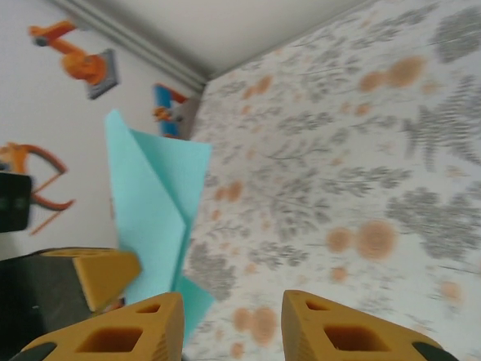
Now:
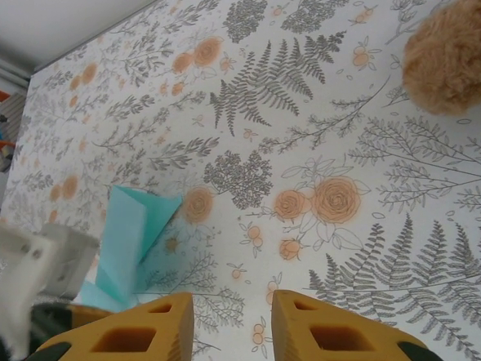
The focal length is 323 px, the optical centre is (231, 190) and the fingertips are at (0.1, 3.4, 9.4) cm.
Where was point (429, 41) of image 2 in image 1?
out of view
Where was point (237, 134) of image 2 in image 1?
[436, 170]
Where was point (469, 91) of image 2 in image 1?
out of view
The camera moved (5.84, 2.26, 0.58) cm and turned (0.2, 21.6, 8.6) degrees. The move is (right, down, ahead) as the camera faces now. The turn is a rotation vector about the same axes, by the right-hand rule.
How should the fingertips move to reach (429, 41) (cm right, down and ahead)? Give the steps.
In image 1: out of view, so can't triangulate
Estimated depth: about 18.7 cm
Right of the camera: about 11.7 cm
Down from the camera: about -8.8 cm
Offset = (right, down, depth) - fingertips = (11.7, -8.8, 18.7) - (0.1, 3.4, 9.4) = (11.6, -12.2, 9.3) cm
Between the fingers? no
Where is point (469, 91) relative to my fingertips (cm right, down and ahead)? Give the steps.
In image 1: out of view, so can't triangulate
Estimated depth: about 18.3 cm
Right of the camera: about 13.7 cm
Down from the camera: about -5.7 cm
Offset = (right, down, depth) - fingertips = (13.7, -5.7, 18.3) - (0.1, 3.4, 9.4) = (13.6, -9.1, 8.9) cm
Between the fingers? no
